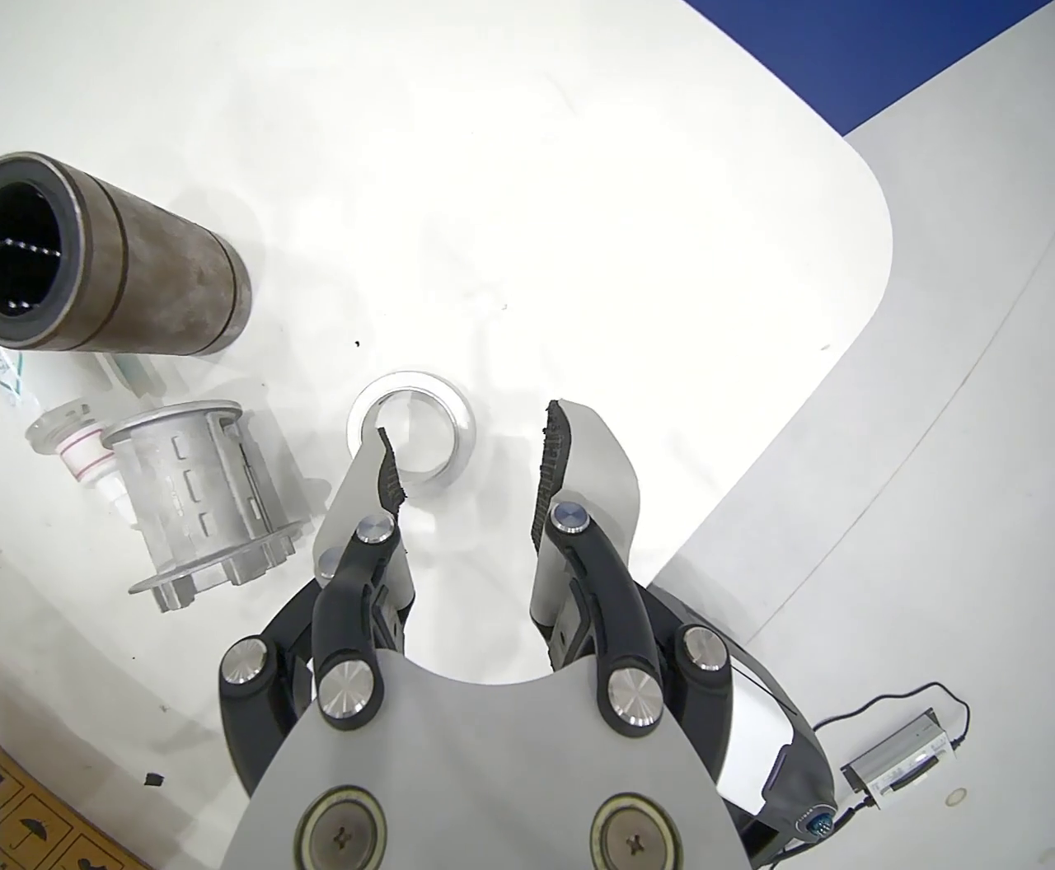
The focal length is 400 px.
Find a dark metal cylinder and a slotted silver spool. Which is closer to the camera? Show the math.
Dark metal cylinder: at (124, 264), depth ≈ 10.3 cm
Slotted silver spool: at (199, 503), depth ≈ 12.8 cm
Depths: 10.3 < 12.8
Closer to the camera: dark metal cylinder
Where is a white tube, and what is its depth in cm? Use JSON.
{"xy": [78, 446], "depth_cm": 13.7}
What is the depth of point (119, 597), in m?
0.180
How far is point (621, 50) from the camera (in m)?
0.141
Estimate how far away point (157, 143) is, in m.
0.151
